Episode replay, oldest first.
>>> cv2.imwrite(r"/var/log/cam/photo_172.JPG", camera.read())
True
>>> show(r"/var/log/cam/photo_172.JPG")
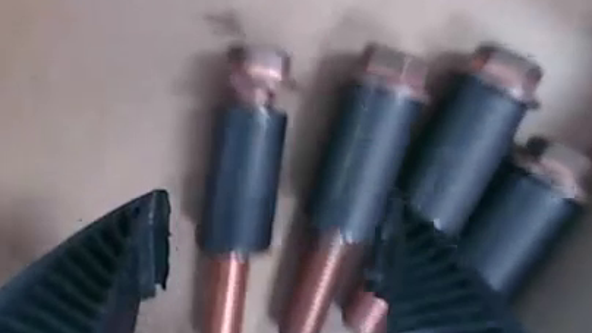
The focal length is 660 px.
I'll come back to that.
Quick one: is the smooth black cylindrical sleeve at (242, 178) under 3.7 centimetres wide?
yes
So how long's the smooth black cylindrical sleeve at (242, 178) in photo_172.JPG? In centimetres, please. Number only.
3.6
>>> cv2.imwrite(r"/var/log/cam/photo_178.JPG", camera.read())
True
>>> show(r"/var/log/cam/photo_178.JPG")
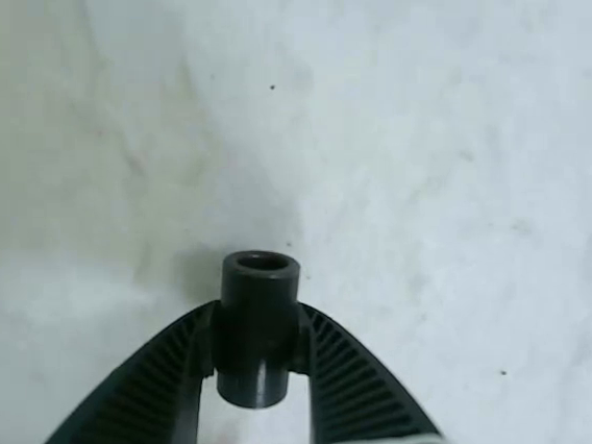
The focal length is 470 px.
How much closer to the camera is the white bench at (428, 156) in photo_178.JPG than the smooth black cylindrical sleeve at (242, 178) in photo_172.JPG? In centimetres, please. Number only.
4.3
